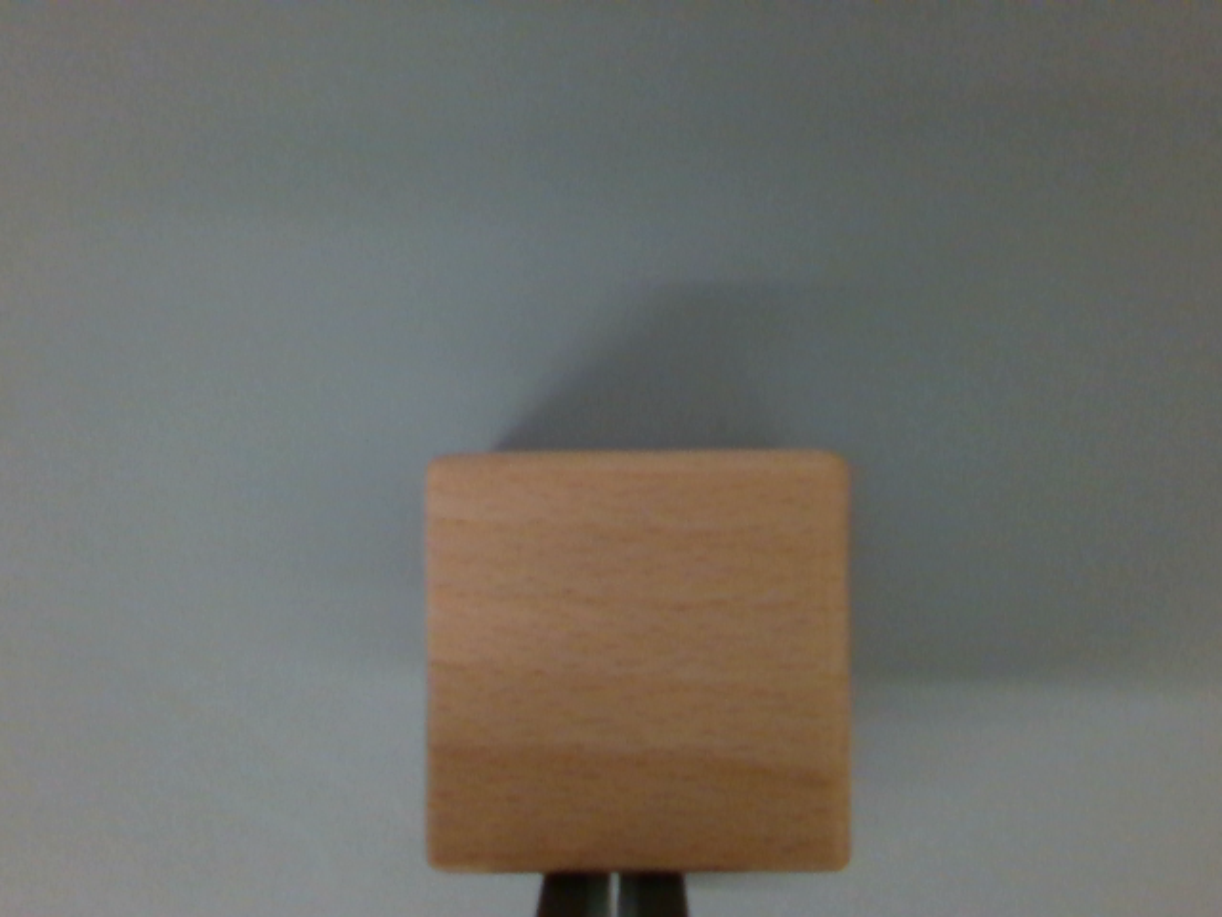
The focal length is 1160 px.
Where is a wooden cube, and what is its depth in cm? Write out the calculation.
Location: (636, 661)
Endpoints: (428, 683), (848, 683)
Apparent size = 848 - 428 = 420 px
Actual size: about 4.2 cm
Depth = focal length * actual size / apparent size = 1160 * 4.2 / 420 = 11.6 cm
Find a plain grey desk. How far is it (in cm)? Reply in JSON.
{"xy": [230, 287], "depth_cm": 15.8}
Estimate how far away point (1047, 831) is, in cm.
16.0
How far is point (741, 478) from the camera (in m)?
0.115
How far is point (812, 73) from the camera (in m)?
0.155
